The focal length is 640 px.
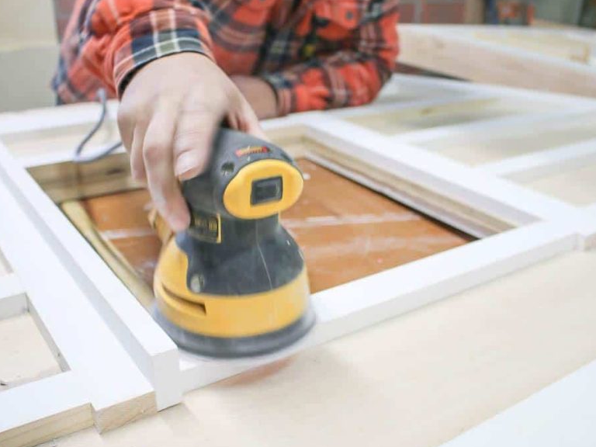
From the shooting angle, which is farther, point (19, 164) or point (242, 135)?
point (19, 164)

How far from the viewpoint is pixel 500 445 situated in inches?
16.4

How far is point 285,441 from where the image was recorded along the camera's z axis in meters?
0.43

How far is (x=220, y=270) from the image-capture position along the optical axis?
0.50m

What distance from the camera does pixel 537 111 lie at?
1285 mm

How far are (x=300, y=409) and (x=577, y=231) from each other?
42 cm

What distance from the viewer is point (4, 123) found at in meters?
1.04

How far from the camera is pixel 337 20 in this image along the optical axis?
51.9 inches

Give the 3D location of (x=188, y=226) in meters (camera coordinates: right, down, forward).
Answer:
(-0.09, 0.00, 0.52)

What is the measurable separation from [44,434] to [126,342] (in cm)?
9

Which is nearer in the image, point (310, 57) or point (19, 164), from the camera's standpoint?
point (19, 164)

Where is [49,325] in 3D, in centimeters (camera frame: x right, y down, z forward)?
(-20, 8, 51)

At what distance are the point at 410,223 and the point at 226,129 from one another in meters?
0.39

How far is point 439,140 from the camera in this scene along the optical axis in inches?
41.1

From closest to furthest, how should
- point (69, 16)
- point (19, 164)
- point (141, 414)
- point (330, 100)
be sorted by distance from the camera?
point (141, 414)
point (19, 164)
point (330, 100)
point (69, 16)

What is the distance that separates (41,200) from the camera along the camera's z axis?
725 millimetres

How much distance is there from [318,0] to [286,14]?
0.08 m

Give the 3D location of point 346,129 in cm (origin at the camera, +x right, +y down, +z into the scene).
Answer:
(8, -16, 108)

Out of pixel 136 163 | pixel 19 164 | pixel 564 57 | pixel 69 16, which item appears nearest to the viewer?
pixel 136 163

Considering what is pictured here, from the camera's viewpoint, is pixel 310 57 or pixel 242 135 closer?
pixel 242 135

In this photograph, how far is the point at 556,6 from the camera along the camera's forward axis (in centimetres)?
308

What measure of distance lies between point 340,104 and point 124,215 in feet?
1.85

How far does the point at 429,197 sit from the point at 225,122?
0.40m
